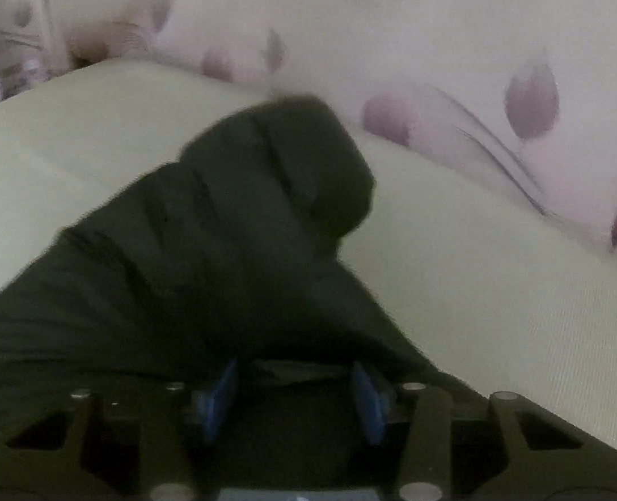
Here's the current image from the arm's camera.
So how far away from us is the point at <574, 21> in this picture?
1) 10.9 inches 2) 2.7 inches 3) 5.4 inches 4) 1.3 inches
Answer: 1
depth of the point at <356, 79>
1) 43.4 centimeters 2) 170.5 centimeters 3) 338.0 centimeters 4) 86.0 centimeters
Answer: 1
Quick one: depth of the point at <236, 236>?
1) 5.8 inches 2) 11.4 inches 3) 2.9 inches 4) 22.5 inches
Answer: 1
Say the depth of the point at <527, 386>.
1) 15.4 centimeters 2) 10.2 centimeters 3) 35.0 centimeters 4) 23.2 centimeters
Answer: 4
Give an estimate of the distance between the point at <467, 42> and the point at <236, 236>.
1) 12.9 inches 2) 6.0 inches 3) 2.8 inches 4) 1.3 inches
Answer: 1
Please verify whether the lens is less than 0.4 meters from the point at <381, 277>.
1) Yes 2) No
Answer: 1
